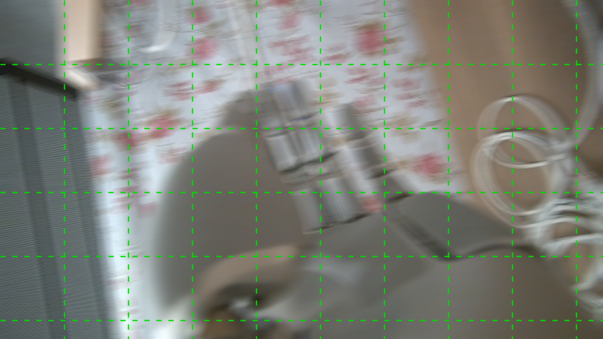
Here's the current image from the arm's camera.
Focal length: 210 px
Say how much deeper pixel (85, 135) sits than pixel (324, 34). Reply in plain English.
That's about 0.705 m.
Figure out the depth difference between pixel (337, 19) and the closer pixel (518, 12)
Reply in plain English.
0.245 m behind.
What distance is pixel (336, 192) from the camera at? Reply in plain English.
Depth: 0.118 m.
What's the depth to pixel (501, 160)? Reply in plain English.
0.319 m.
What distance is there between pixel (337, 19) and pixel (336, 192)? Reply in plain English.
It comes to 0.516 m.
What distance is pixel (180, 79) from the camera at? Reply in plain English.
It's roughly 0.541 m from the lens.
